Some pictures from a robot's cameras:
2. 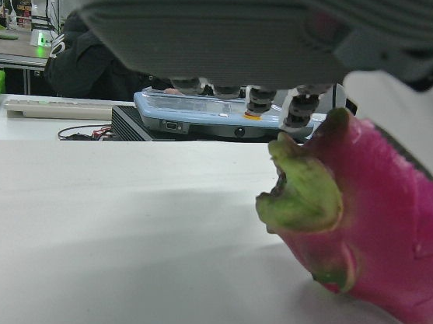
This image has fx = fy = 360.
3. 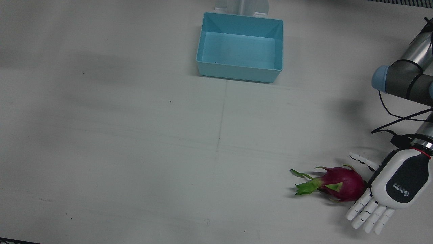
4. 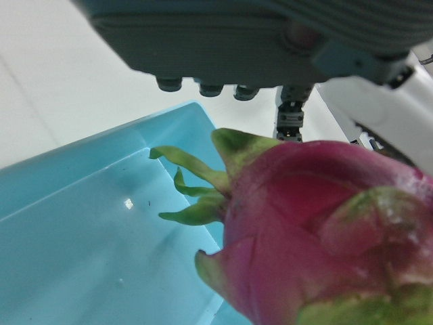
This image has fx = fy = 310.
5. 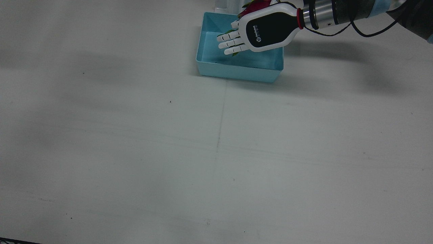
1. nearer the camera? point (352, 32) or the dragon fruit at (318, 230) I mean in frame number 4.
Point (352, 32).
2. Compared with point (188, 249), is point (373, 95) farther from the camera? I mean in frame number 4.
No.
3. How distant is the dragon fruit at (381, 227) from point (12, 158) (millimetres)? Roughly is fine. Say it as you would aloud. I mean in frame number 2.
Three hundred eighteen millimetres.
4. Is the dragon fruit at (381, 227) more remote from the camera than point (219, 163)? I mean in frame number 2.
No.
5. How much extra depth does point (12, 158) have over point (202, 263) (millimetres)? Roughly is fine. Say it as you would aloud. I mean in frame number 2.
One hundred fourteen millimetres.
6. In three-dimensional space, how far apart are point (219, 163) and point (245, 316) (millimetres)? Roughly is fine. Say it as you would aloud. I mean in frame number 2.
Two hundred thirty-five millimetres.
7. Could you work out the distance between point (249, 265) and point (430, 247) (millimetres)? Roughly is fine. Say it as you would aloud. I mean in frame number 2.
One hundred eight millimetres.
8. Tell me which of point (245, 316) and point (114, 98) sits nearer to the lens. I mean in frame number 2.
Point (245, 316).
